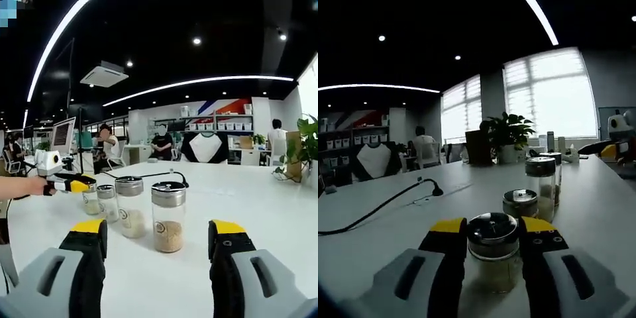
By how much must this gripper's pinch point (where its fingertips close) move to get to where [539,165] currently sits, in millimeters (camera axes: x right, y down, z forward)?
(83, -38, 75)

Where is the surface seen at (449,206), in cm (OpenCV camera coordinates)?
(-7.4, 12.4, 34.7)

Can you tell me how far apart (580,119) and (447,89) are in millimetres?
3700

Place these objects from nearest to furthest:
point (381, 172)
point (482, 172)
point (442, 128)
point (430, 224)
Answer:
point (430, 224)
point (482, 172)
point (381, 172)
point (442, 128)

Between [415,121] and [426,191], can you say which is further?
[415,121]

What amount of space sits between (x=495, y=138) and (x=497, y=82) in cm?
235.3

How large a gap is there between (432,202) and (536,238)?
0.359m

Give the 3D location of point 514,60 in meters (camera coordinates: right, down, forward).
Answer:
(0.743, -2.139, 2.388)

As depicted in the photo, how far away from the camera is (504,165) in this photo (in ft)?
2.847

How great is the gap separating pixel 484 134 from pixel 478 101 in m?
2.581

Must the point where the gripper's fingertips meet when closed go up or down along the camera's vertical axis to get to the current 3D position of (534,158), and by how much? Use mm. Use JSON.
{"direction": "up", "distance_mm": 49}

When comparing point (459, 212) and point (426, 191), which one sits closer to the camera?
point (459, 212)

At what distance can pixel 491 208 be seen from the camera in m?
0.316

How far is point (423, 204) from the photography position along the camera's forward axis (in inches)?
14.12

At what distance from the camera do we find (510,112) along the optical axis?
266.9 centimetres

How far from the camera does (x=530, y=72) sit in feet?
7.294

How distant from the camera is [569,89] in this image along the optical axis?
1.796 m

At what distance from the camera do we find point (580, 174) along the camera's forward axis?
1.545ft

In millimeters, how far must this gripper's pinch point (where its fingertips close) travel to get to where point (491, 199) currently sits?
258

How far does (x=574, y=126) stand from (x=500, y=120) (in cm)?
176.2

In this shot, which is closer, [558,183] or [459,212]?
[558,183]

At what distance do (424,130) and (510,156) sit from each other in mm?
2380

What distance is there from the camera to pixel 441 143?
172.46 inches

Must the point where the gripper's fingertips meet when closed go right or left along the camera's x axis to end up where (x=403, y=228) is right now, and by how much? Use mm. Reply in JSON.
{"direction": "left", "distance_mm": 169}

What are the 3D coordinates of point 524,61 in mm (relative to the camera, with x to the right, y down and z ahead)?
(918, -2039, 2246)

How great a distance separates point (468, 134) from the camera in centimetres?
105.9

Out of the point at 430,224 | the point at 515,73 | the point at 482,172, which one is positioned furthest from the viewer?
the point at 515,73
